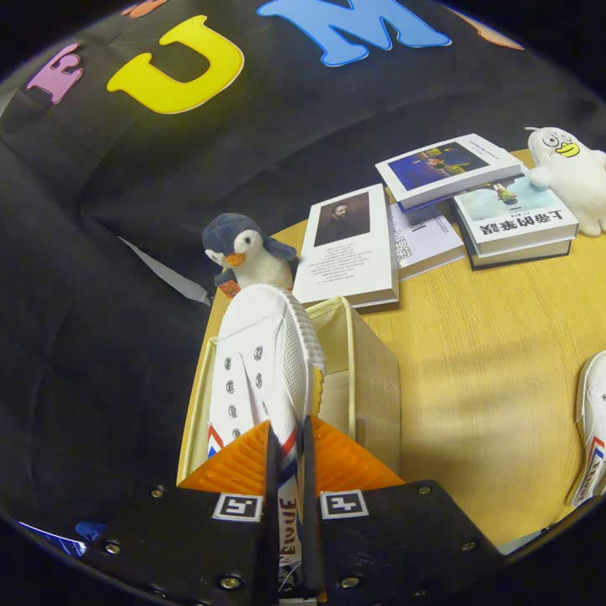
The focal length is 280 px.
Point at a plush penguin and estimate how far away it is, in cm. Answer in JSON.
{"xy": [257, 259], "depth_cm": 48.1}
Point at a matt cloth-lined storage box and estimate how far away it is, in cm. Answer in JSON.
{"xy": [362, 396], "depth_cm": 20.7}
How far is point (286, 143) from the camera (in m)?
0.581
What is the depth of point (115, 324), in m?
0.838
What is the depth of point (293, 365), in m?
0.140
